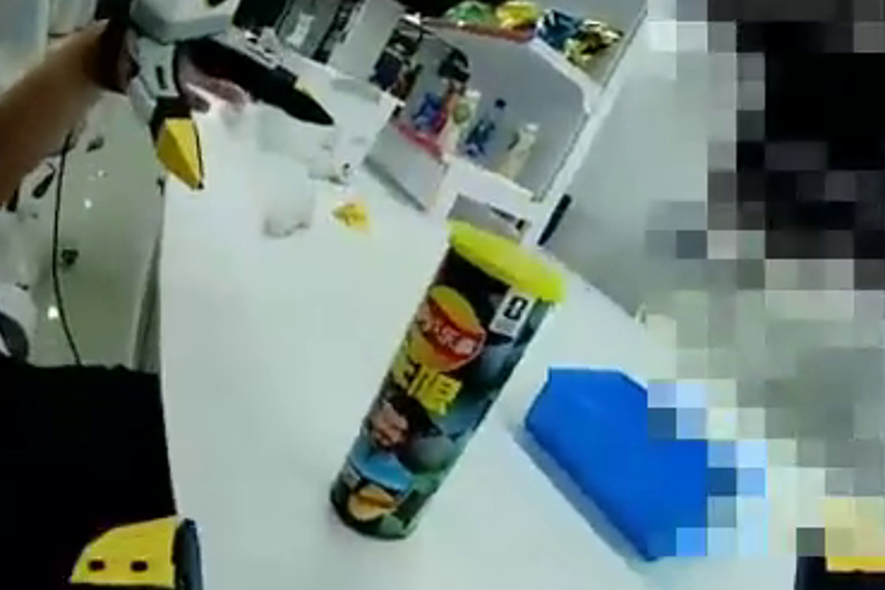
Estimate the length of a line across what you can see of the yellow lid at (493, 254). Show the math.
Physical size ~ 6.5 cm
Endpoints: (452, 234), (561, 288)
Apparent size = sqrt((561 - 452)**2 + (288 - 234)**2) = 122 px
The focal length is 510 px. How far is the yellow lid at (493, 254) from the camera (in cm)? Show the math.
Distance from the camera = focal length * physical size / apparent size = 510 * 6.5 / 122 = 27.2 cm
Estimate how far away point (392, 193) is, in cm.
133.0
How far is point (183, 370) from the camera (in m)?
0.344
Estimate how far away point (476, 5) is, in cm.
158.6
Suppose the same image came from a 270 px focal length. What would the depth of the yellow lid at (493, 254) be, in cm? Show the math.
Distance from the camera = focal length * physical size / apparent size = 270 * 6.5 / 122 = 14.4 cm
